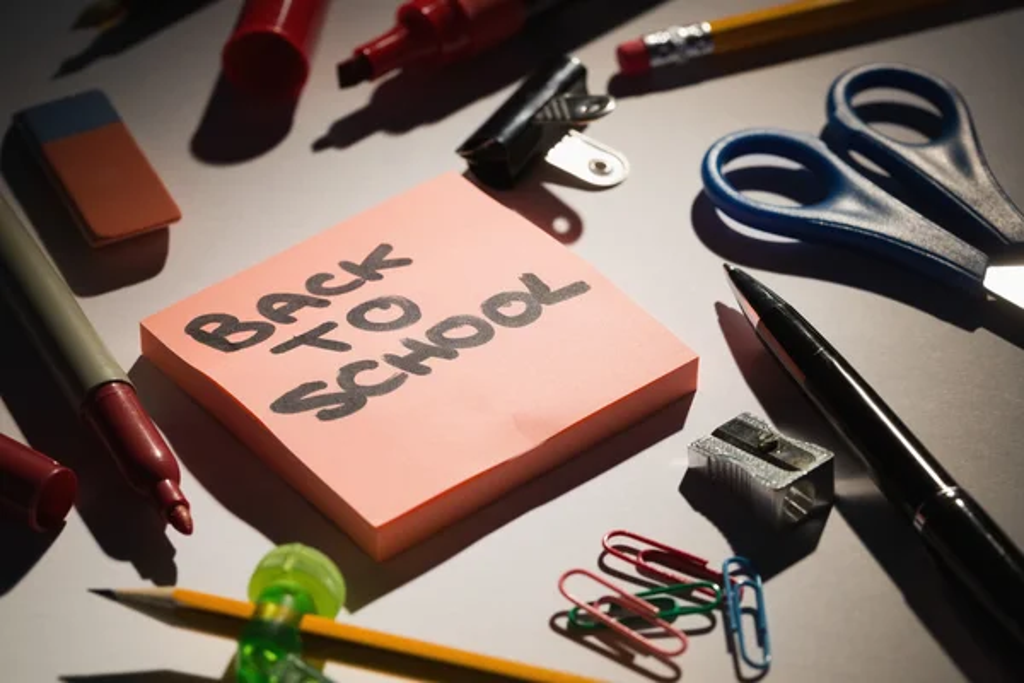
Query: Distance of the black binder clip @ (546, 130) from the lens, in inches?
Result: Around 17 inches.
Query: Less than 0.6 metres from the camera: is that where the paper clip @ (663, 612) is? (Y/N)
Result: Y
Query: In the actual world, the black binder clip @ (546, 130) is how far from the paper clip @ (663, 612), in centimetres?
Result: Roughly 13 centimetres in a straight line.
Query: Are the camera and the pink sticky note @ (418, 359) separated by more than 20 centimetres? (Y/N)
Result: Y
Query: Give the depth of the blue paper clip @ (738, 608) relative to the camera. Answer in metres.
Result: Around 0.35 metres.
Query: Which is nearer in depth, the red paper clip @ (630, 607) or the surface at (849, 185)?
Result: The red paper clip @ (630, 607), it seems.
